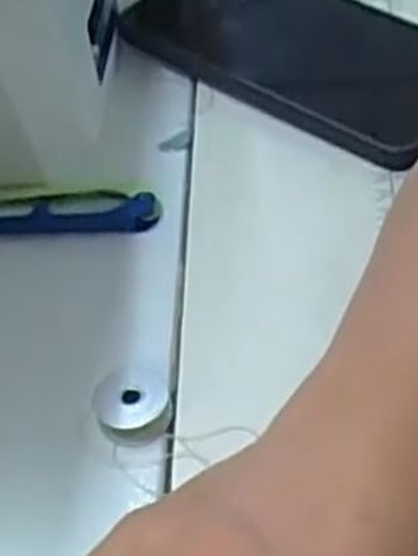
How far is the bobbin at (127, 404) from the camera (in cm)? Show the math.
Opposite edges: (92, 404), (171, 404)
Real size ≈ 2.6 cm
Size in the image = 171 - 92 = 79 px
Focal length ≈ 960 px
Depth = focal length * real size / size in the image = 960 * 2.6 / 79 = 31.6 cm
